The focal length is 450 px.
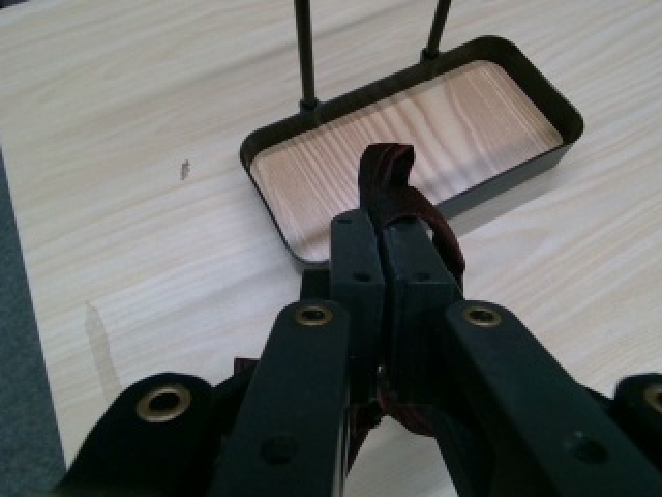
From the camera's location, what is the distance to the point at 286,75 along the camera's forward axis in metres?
0.333

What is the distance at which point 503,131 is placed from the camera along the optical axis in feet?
0.964

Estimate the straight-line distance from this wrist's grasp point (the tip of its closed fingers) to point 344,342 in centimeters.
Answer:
4.5

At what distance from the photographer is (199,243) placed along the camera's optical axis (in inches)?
11.02

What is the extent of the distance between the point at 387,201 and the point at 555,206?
0.648 feet

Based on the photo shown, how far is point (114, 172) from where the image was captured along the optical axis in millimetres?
304

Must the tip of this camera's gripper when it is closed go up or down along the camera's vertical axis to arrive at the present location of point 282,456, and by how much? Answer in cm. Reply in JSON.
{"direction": "down", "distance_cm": 1.7}

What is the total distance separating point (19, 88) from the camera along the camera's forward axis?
0.339m

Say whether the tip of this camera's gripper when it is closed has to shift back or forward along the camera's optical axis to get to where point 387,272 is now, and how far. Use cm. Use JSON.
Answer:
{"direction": "back", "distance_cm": 2.1}

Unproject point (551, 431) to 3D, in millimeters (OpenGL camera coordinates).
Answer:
(26, -22, -52)

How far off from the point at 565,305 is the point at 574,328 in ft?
0.044

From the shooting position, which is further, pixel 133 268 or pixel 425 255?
pixel 133 268

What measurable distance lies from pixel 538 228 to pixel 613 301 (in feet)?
0.192

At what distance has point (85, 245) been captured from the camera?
28.3 cm

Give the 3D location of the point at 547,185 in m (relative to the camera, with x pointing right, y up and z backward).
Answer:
(0.140, 0.041, -0.287)

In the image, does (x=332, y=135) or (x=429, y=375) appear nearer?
(x=429, y=375)

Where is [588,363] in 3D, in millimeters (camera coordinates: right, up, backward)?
(141, -63, -242)

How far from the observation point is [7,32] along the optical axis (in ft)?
1.189

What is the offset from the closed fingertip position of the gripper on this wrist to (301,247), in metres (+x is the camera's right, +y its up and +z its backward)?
(-0.030, 0.008, -0.154)

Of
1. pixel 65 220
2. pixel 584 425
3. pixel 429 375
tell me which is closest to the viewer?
pixel 584 425

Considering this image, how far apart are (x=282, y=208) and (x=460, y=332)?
21.6 cm

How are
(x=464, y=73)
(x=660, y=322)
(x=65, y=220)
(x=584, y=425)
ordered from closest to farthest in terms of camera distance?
(x=584, y=425), (x=660, y=322), (x=65, y=220), (x=464, y=73)

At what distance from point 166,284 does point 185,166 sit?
0.084m

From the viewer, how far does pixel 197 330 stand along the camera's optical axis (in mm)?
258

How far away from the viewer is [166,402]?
0.064 m

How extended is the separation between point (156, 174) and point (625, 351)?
305 millimetres

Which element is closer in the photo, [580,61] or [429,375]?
[429,375]
